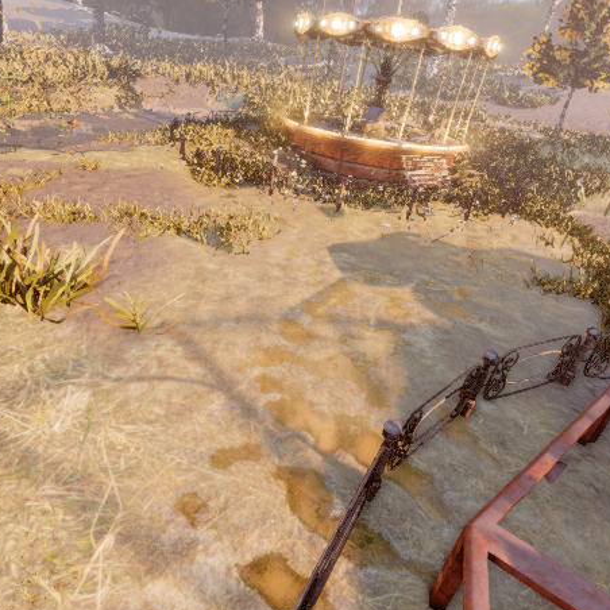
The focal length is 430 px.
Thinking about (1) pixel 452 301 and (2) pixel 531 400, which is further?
(1) pixel 452 301

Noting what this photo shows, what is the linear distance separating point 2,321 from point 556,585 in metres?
6.33

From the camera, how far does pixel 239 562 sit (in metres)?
3.66

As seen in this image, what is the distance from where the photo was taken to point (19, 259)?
5.50 m

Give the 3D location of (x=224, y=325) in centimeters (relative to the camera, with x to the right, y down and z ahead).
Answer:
(-123, 30, 645)

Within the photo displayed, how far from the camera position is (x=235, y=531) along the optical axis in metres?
3.86

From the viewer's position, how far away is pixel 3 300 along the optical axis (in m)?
5.74

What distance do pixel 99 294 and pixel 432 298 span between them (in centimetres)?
593

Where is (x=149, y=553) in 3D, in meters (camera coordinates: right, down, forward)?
(-1.27, 2.00, 3.49)

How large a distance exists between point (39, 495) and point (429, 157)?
1589 centimetres

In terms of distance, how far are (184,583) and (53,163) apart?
12.4 metres

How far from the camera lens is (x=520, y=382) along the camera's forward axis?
6625 mm

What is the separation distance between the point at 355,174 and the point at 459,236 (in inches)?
235

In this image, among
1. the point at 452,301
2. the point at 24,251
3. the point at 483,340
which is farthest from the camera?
the point at 452,301

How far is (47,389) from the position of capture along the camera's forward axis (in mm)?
4592

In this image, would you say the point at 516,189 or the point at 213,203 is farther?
the point at 516,189

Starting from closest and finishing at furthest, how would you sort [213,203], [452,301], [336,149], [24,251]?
[24,251] → [452,301] → [213,203] → [336,149]

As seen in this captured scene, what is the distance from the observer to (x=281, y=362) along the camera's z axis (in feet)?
19.9

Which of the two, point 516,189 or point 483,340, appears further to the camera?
point 516,189

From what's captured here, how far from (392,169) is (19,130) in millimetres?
15720

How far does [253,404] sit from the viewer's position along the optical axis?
5.24 metres

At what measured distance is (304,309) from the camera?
7280 millimetres

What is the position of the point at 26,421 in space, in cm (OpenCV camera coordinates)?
(-283, 118, 417)
